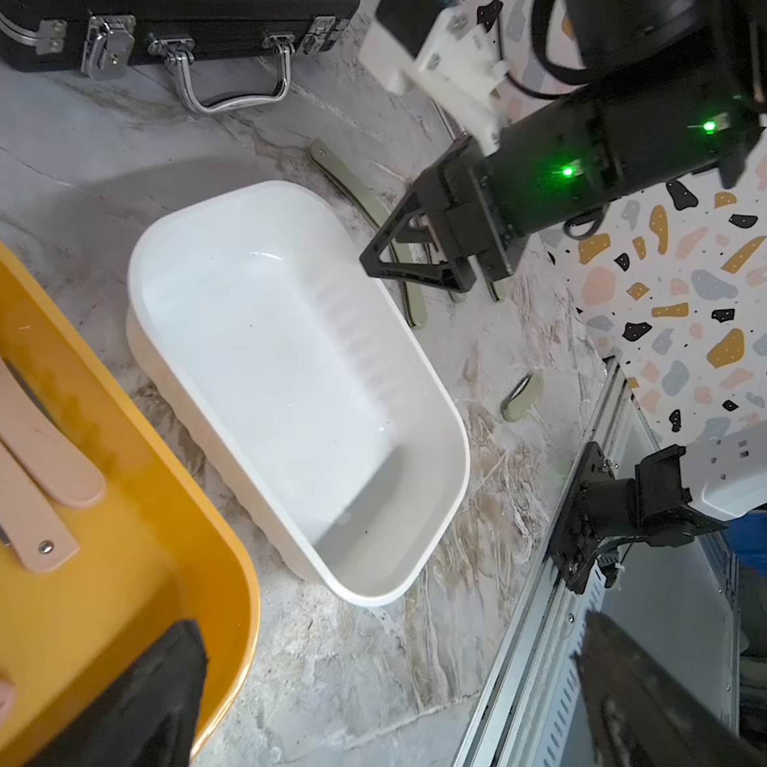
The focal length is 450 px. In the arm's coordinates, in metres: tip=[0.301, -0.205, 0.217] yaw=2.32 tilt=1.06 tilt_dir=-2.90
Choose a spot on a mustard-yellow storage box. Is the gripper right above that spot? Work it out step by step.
Mustard-yellow storage box: at (238, 591)
Going straight down, the gripper lands at: (147, 607)
Gap right in the picture ≈ 0.027 m
Gap up in the picture ≈ 0.007 m
Picture right, in the arm's axes = (cos(yaw), sin(yaw)) = (cos(2.32), sin(2.32)) = (-0.681, 0.732)
Picture up, in the arm's axes = (-sin(yaw), cos(yaw)) = (-0.732, -0.681)
Move = gap right × picture right + gap up × picture up = 0.027 × (-0.681, 0.732) + 0.007 × (-0.732, -0.681) = (-0.024, 0.015) m
Goal = tip + move = (0.301, -0.205) + (-0.024, 0.015) = (0.277, -0.190) m
Length of the move = √((-0.024)² + 0.015²) = 0.028 m
Lined up (within 0.02 m)? 0.028 ≥ 0.02, so no
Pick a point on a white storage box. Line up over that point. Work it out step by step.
White storage box: at (149, 263)
Going straight down, the gripper lands at: (147, 607)
Gap right in the picture ≈ -0.040 m
Gap up in the picture ≈ 0.156 m
Picture right, in the arm's axes = (cos(yaw), sin(yaw)) = (cos(2.32), sin(2.32)) = (-0.681, 0.732)
Picture up, in the arm's axes = (-sin(yaw), cos(yaw)) = (-0.732, -0.681)
Move = gap right × picture right + gap up × picture up = -0.040 × (-0.681, 0.732) + 0.156 × (-0.732, -0.681) = (-0.087, -0.136) m
Goal = tip + move = (0.301, -0.205) + (-0.087, -0.136) = (0.214, -0.341) m
Length of the move = √((-0.087)² + (-0.136)²) = 0.161 m
Lined up already (within 0.02 m)? 0.161 ≥ 0.02, so no
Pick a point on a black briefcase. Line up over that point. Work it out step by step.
Black briefcase: at (149, 7)
Going straight down, the gripper lands at: (147, 607)
Gap right in the picture ≈ -0.071 m
Gap up in the picture ≈ 0.308 m
Picture right, in the arm's axes = (cos(yaw), sin(yaw)) = (cos(2.32), sin(2.32)) = (-0.681, 0.732)
Picture up, in the arm's axes = (-sin(yaw), cos(yaw)) = (-0.732, -0.681)
Move = gap right × picture right + gap up × picture up = -0.071 × (-0.681, 0.732) + 0.308 × (-0.732, -0.681) = (-0.177, -0.262) m
Goal = tip + move = (0.301, -0.205) + (-0.177, -0.262) = (0.124, -0.467) m
Length of the move = √((-0.177)² + (-0.262)²) = 0.316 m
Lined up already (within 0.02 m)? 0.316 ≥ 0.02, so no
